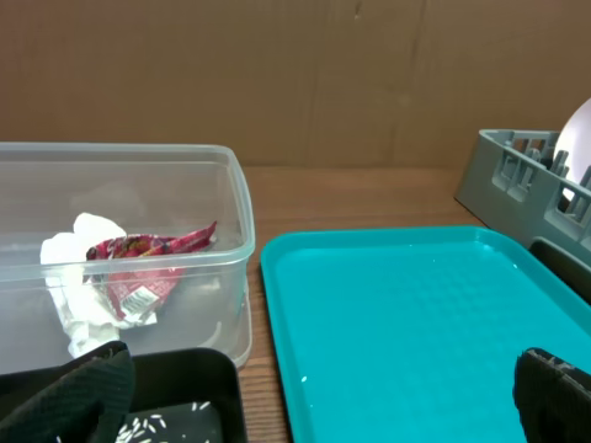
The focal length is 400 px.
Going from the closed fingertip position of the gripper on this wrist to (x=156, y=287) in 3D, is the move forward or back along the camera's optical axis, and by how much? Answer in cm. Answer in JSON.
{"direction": "forward", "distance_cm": 14.8}

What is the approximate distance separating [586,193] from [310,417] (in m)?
0.347

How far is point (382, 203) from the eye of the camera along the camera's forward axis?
54.6 centimetres

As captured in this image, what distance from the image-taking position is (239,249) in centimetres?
24.1

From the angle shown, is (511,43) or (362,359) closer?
(362,359)

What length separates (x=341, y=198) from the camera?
0.547 metres

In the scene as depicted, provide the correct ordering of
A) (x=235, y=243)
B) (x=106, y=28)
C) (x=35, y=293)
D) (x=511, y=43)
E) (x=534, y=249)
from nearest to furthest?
(x=35, y=293) → (x=235, y=243) → (x=534, y=249) → (x=106, y=28) → (x=511, y=43)

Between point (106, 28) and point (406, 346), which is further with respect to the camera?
point (106, 28)

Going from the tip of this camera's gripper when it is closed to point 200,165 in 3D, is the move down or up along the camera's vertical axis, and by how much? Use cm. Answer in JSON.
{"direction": "up", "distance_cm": 8.7}

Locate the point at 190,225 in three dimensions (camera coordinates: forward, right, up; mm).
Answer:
(417, -106, -4)

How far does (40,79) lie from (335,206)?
0.400 m

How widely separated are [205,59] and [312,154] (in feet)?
0.666

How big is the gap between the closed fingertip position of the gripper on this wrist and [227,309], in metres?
0.179

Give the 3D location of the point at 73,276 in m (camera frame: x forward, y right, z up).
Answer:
(0.221, -0.118, -0.029)

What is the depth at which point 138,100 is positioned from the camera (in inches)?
21.51

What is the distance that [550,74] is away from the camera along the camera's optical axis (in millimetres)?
626

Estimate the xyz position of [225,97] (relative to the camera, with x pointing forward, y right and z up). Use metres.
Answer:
(0.563, -0.095, 0.171)

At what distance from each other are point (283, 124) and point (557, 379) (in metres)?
0.553

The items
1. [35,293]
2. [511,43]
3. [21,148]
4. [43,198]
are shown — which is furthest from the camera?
[511,43]

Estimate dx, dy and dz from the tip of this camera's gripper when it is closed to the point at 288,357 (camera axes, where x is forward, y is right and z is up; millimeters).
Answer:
(200, -11, -66)

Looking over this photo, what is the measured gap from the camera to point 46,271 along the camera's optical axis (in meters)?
0.218

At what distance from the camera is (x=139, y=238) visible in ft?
1.051

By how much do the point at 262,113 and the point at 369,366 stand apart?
0.400 meters

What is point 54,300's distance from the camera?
8.99 inches

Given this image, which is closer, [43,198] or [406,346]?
[406,346]

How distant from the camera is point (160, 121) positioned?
565 mm

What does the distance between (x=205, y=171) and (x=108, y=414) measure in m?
0.315
